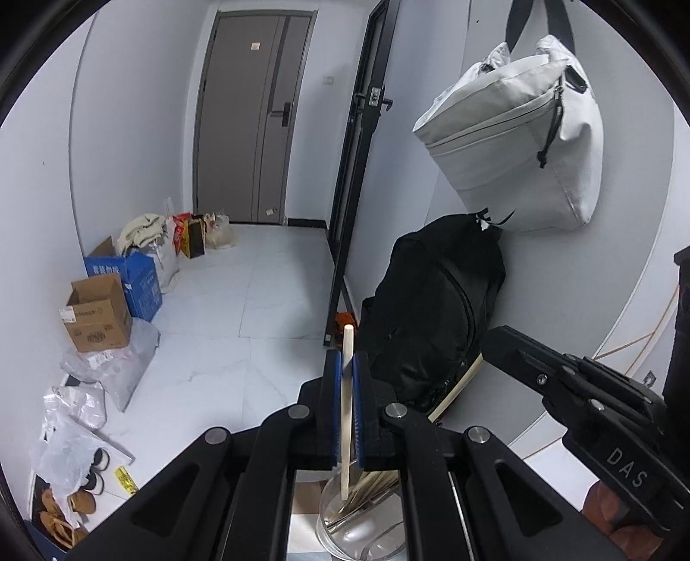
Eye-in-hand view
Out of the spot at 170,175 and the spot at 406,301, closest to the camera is the spot at 406,301.
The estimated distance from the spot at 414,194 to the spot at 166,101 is 178.0 centimetres.
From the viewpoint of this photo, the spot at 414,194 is 73.2 centimetres away.
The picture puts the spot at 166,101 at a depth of 112.5 centimetres.
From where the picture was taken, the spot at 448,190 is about 55.1 centimetres away.
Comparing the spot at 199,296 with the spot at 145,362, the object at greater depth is the spot at 199,296.
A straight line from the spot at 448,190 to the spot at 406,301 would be 31.3 centimetres long.
